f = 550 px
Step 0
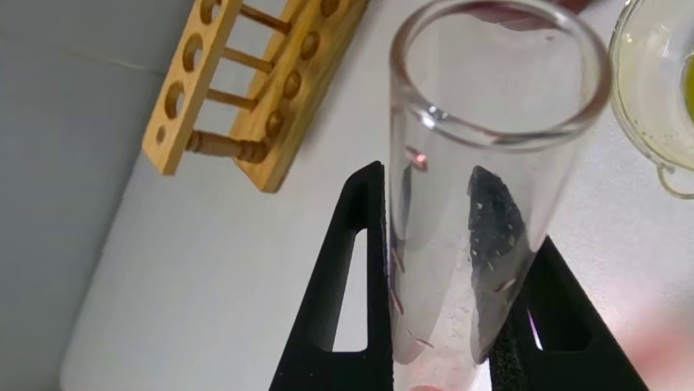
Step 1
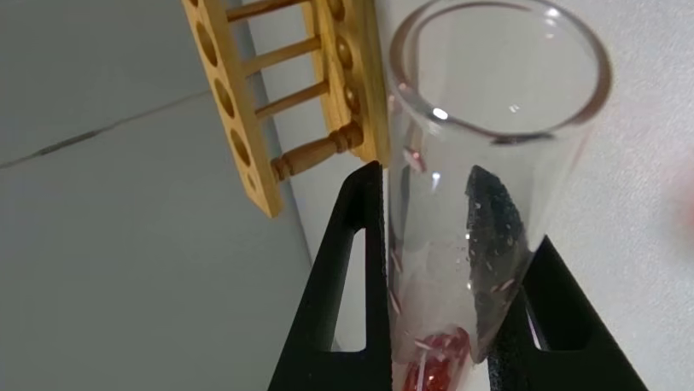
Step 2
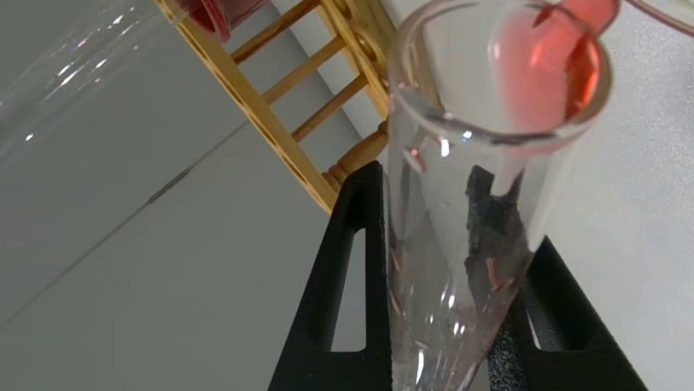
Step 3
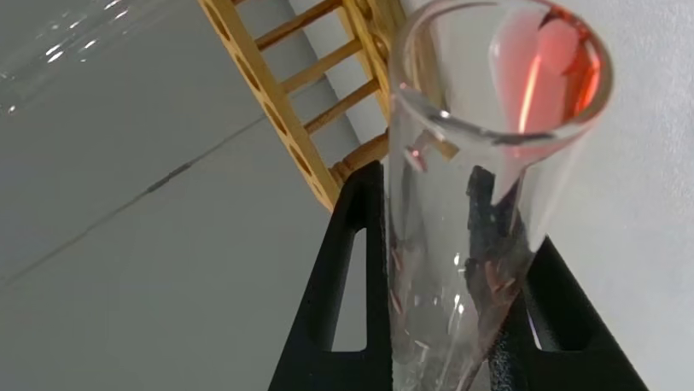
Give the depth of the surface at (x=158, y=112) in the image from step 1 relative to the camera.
approx. 0.497m
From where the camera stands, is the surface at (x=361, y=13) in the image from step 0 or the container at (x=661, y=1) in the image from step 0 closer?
the container at (x=661, y=1) in the image from step 0
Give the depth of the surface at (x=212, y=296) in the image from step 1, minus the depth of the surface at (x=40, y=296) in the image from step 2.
0.112m
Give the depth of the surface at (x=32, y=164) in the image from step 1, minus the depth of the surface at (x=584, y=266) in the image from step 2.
0.162m
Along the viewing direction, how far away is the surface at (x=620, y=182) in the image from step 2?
approx. 0.210m
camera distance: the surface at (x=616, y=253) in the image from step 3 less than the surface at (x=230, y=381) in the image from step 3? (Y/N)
Y
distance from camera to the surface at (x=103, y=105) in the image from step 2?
approx. 0.464m
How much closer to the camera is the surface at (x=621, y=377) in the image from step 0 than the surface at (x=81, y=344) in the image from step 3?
0.470m
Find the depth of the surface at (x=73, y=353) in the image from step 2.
approx. 0.535m
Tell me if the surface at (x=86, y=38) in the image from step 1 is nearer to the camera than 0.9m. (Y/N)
Y
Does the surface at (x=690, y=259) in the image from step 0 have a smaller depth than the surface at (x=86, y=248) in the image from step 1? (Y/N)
Y
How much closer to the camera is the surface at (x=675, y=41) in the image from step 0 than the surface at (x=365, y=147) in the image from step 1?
0.132m
